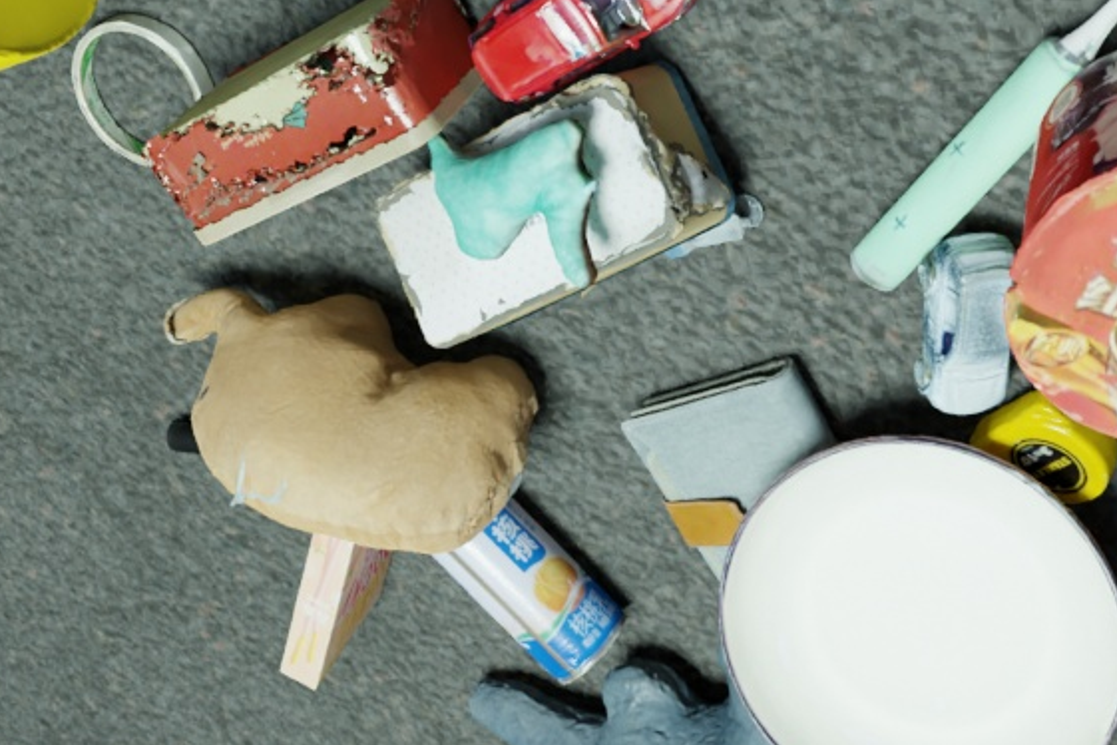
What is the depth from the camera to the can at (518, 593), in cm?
100.5
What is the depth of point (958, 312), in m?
0.796
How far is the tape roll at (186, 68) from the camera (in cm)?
98.3
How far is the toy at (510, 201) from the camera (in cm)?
81.5
